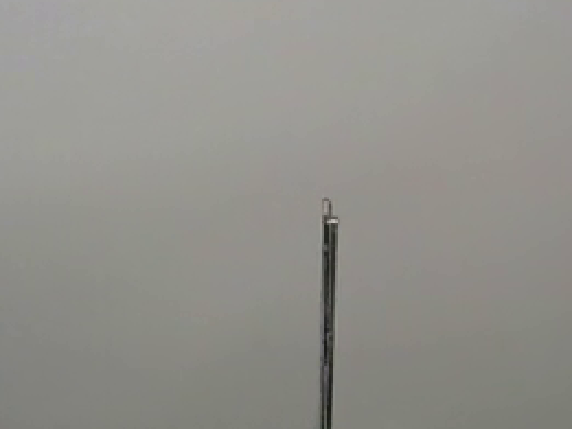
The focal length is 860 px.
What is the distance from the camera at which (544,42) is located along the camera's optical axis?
1.864 feet

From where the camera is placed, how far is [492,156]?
59.0cm

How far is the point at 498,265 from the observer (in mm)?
636

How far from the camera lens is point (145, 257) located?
52.1 centimetres

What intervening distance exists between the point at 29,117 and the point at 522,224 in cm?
35.5

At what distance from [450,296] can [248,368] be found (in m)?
0.160

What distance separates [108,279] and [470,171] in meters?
0.251

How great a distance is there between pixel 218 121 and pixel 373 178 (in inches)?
4.54

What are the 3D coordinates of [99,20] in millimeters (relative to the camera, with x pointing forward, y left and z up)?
(455, 94, 98)

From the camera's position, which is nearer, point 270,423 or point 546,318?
point 270,423

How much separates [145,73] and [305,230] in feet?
0.484

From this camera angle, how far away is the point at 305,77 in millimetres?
511

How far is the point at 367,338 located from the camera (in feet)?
2.019

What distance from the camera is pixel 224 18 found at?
47.8cm

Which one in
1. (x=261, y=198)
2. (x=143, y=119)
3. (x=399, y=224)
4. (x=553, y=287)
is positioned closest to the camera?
(x=143, y=119)

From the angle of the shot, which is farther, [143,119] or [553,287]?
[553,287]

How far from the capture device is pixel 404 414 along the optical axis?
66.5cm

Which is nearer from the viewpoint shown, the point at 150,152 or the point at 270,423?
the point at 150,152

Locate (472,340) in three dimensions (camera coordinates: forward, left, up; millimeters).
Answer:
(658, -145, -98)

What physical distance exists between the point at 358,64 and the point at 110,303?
0.206 meters

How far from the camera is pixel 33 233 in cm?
48.7

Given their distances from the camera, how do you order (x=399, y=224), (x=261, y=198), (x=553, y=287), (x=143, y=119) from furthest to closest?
(x=553, y=287), (x=399, y=224), (x=261, y=198), (x=143, y=119)

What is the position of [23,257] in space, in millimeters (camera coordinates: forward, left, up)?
(491, 148, -25)
